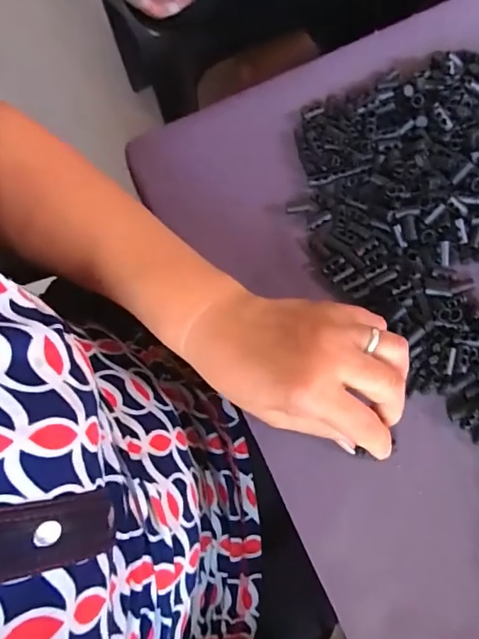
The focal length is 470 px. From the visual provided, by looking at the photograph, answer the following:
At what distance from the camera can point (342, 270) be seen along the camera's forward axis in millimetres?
331

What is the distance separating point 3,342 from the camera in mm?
224

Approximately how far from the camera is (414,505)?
10.80 inches

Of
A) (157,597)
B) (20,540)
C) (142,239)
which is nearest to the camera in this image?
(20,540)

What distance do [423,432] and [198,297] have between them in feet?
0.553

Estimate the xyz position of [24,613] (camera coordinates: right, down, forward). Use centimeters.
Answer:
(-8.4, 12.0, 20.5)

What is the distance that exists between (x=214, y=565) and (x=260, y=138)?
1.104ft

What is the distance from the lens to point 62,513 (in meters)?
0.221

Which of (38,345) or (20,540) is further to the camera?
(38,345)

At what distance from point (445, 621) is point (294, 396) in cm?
16.6

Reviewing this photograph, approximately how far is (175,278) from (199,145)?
0.151 m

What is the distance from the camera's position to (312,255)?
34.0 cm

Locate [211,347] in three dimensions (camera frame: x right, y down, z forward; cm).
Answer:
(-1.3, 1.7, 27.5)

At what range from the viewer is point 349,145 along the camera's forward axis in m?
0.355

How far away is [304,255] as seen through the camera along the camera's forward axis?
13.47 inches

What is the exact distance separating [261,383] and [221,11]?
0.712 meters

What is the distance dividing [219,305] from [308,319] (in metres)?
0.054

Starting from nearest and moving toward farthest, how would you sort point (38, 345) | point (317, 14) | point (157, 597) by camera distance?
point (38, 345) → point (157, 597) → point (317, 14)

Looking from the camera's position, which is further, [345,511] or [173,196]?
[173,196]

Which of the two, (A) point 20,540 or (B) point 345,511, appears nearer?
(A) point 20,540

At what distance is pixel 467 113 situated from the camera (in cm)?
33.5

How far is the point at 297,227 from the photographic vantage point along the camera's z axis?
1.156ft

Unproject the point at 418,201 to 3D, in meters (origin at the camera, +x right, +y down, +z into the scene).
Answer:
(0.132, -0.085, 0.322)
